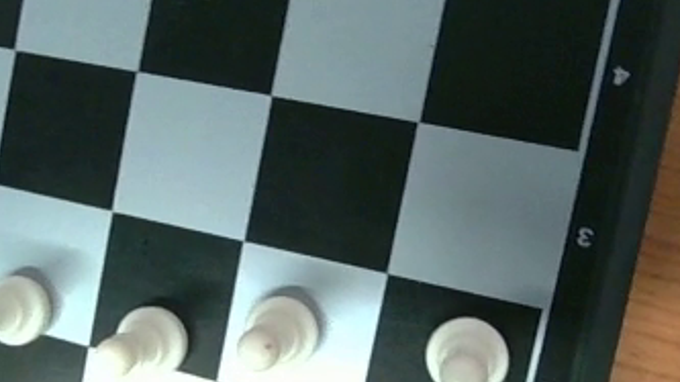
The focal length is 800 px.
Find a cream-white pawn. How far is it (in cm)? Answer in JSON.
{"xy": [152, 344], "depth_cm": 16.9}
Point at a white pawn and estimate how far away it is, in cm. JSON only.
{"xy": [15, 313], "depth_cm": 17.8}
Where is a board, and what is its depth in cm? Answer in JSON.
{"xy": [197, 23], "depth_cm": 17.4}
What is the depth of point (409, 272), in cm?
16.5
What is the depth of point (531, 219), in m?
0.16
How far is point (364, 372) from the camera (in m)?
0.17
